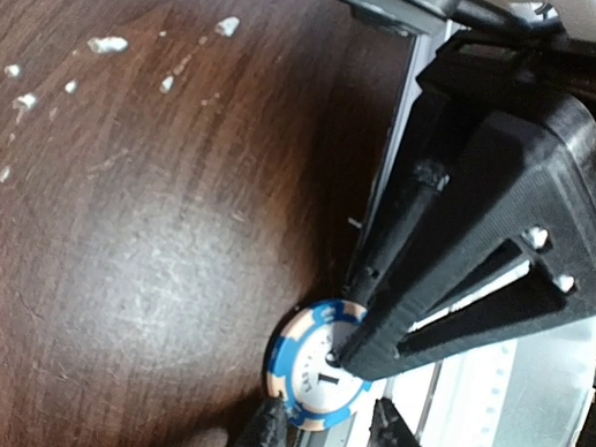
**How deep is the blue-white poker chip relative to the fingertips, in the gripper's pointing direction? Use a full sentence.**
The along-axis distance from the fingertips to the blue-white poker chip works out to 0.8 centimetres.

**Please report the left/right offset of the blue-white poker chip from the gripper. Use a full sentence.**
The lateral move that lines the hand up with the blue-white poker chip is 0.2 centimetres to the left.

